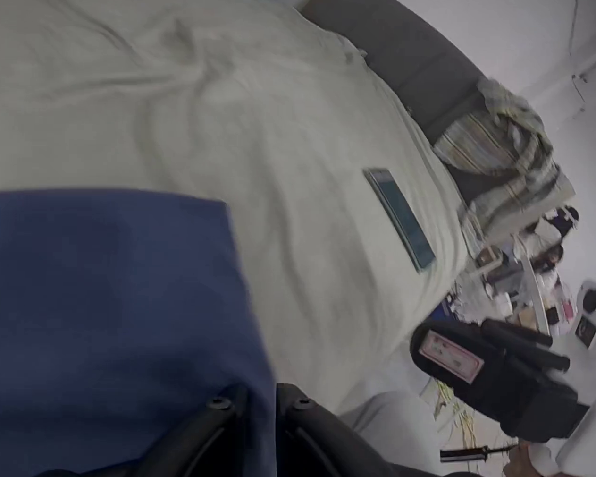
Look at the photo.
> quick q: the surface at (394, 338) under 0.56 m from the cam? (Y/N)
Y.
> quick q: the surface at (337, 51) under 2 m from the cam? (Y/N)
Y.
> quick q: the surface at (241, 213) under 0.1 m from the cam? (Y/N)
N.
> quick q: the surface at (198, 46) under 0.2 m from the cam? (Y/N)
N.
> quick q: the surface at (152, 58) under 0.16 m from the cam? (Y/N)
N.
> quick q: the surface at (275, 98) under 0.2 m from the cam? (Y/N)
N.
